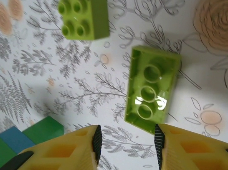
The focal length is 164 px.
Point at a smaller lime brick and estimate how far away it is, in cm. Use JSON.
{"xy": [83, 16], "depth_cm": 11.6}
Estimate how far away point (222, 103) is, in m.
0.104
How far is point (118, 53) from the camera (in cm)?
13.4
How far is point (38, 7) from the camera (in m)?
0.170
